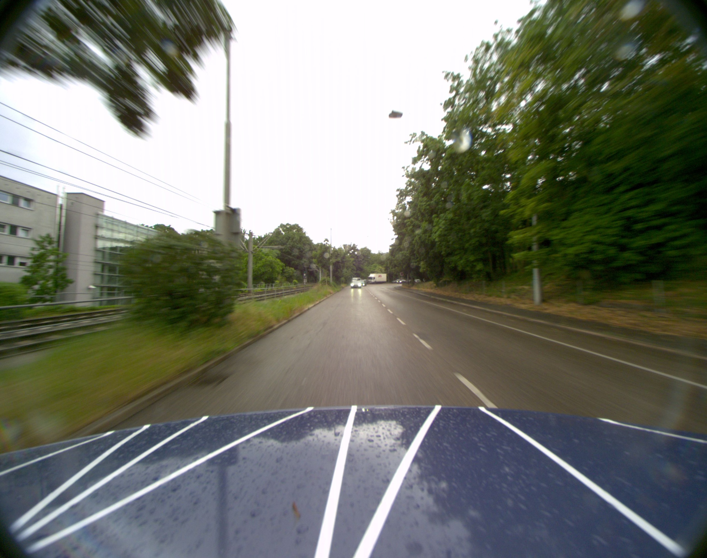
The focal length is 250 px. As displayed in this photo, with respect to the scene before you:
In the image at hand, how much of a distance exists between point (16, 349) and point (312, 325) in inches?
311

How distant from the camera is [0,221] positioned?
826 inches

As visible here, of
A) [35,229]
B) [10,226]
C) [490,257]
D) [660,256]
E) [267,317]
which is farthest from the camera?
[35,229]

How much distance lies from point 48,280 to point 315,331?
1158 inches

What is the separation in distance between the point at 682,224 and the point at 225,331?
42.6ft

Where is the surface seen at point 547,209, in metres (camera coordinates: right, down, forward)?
(7.43, -2.81, 9.59)

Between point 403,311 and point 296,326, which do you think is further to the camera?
point 403,311

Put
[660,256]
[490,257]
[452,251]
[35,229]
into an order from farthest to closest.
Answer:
[35,229] → [452,251] → [490,257] → [660,256]

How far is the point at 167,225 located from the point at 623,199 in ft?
299

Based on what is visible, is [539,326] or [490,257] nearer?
[539,326]

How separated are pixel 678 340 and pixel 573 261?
3.45 metres

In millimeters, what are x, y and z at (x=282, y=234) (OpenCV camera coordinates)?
(-22724, -14844, 78602)

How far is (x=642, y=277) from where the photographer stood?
925 cm

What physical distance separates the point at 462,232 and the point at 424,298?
6.75 m

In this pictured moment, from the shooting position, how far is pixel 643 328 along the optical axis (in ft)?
24.0

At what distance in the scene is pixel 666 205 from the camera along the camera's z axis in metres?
7.14

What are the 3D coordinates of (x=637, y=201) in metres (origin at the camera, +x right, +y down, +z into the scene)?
(8.73, -2.48, 7.67)

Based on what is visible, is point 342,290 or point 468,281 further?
point 342,290

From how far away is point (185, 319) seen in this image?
4915 mm

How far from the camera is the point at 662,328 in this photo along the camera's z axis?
7.01 meters

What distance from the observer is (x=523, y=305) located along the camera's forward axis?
42.4 ft

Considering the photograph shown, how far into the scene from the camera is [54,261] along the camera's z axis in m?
21.6

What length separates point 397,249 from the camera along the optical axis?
4565 centimetres
